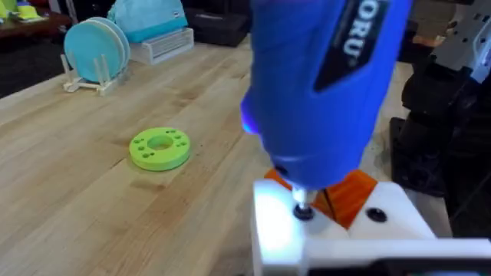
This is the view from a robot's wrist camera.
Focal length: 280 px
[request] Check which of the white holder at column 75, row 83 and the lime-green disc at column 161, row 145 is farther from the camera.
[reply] the white holder
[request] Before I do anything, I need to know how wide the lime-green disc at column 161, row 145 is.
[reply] 8.7 centimeters
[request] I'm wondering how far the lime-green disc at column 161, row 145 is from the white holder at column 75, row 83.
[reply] 28.6 centimeters
